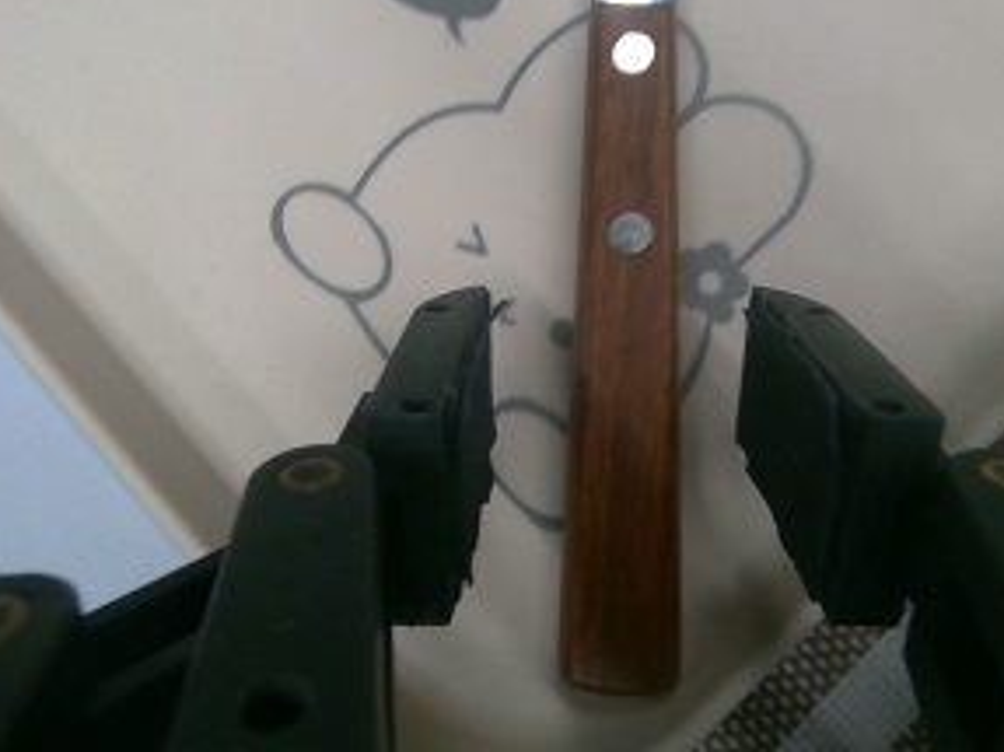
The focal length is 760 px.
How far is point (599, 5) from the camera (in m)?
0.12
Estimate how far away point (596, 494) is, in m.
0.09
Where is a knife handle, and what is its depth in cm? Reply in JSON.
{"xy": [617, 592], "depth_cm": 8.8}
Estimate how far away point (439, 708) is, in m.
0.11
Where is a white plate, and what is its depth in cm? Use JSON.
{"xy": [995, 89], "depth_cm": 11.6}
